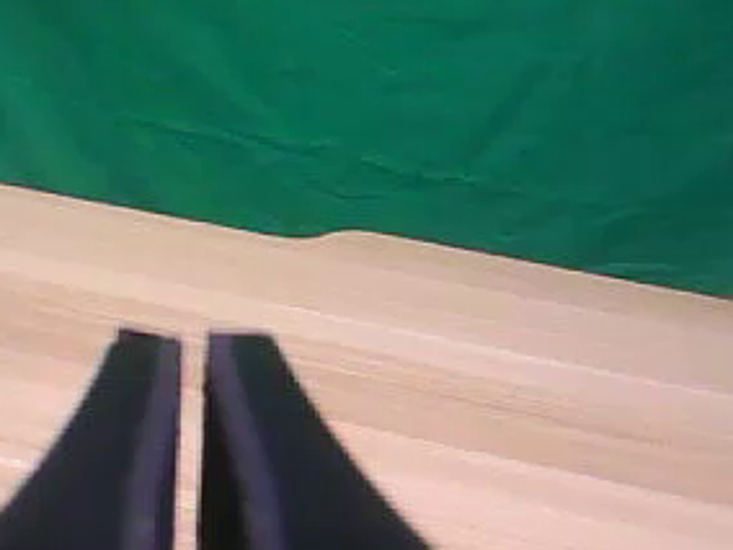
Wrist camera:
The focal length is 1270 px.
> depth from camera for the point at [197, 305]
701 millimetres
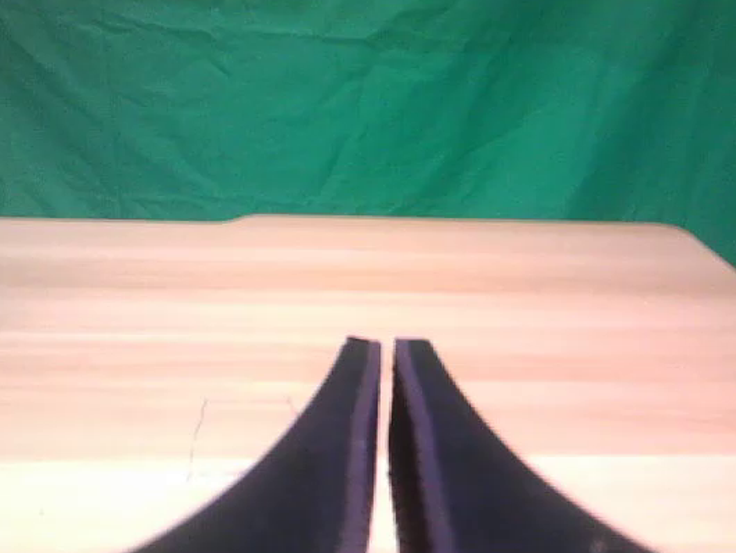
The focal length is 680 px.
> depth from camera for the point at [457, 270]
682 millimetres
